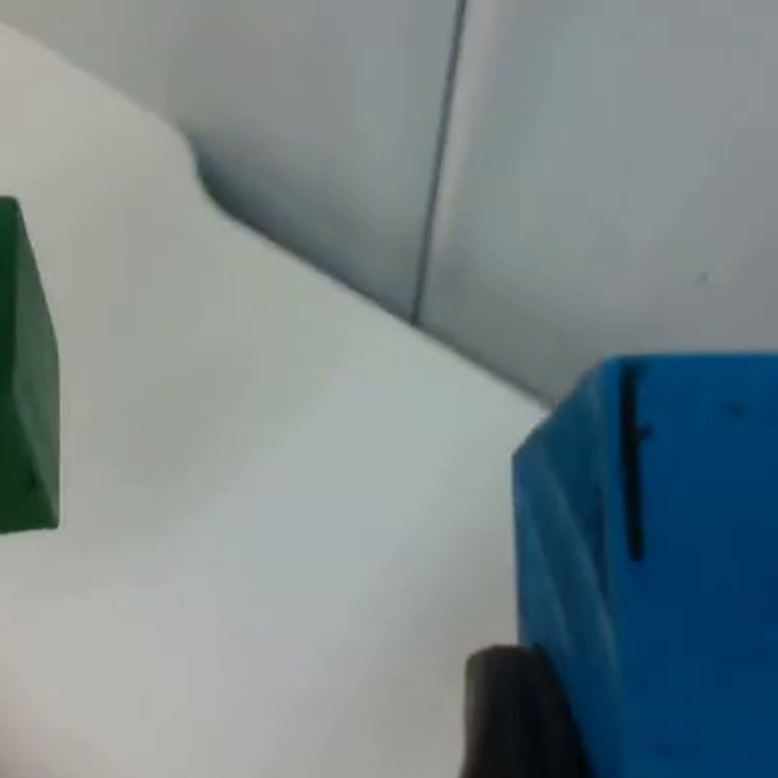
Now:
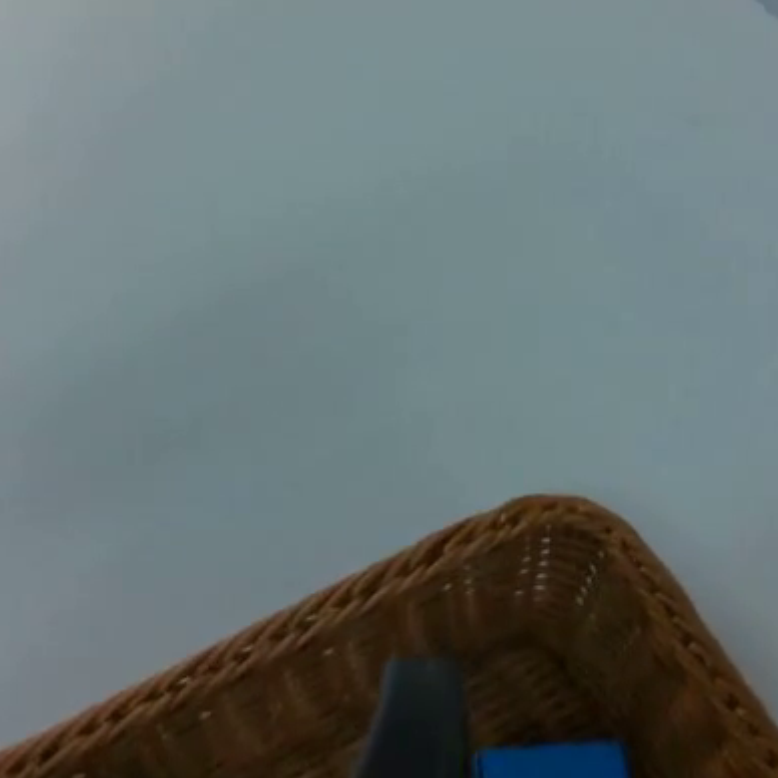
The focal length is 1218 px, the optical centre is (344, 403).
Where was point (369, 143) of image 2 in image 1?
out of view
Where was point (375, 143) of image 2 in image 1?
out of view
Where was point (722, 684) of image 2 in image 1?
out of view
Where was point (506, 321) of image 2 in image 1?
out of view
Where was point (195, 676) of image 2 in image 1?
out of view
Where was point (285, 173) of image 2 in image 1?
out of view
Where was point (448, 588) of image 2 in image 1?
out of view
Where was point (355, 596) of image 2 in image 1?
out of view
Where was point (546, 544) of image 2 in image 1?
out of view
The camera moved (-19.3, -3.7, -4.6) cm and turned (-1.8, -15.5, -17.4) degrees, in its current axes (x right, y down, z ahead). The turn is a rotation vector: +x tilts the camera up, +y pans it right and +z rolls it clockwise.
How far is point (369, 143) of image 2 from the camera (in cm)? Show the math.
Same point in image 1: out of view, so can't triangulate
Depth ≈ 62.9 cm
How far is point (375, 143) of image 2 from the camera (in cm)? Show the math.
Same point in image 1: out of view, so can't triangulate
Depth ≈ 62.9 cm
